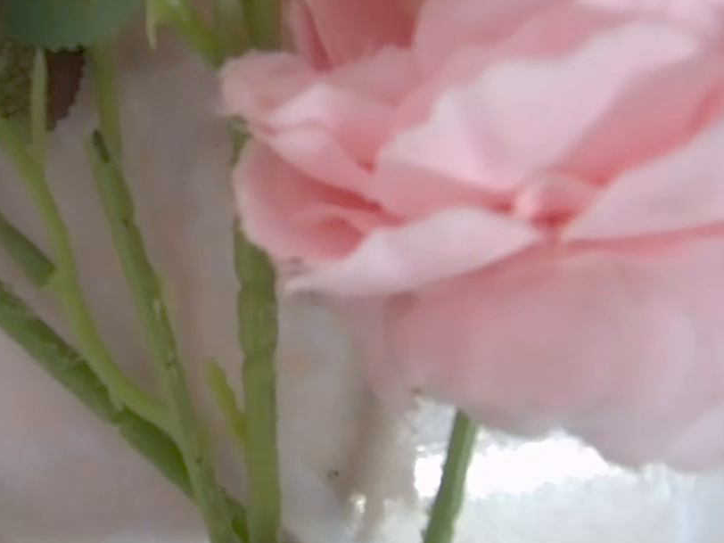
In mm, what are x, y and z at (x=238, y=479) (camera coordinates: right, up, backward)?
(-23, -35, -107)

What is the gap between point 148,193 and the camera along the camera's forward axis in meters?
0.095

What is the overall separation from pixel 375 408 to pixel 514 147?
0.065 meters

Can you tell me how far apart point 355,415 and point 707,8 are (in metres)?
0.076

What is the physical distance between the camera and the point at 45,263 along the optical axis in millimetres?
92

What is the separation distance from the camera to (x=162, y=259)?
0.319 ft

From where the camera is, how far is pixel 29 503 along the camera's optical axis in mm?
103

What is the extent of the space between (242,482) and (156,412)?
0.067 ft

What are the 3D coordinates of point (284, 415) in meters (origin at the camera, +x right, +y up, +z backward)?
(-0.014, -0.024, -0.106)

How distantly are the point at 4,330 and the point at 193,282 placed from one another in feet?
0.108

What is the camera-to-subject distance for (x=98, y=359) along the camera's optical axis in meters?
0.095

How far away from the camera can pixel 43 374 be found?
0.323 ft

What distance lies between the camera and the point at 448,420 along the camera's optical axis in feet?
0.363

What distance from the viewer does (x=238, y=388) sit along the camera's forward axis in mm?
104

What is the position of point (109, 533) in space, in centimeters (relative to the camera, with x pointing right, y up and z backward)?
(-4.7, -4.5, -10.6)

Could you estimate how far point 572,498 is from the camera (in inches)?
4.61
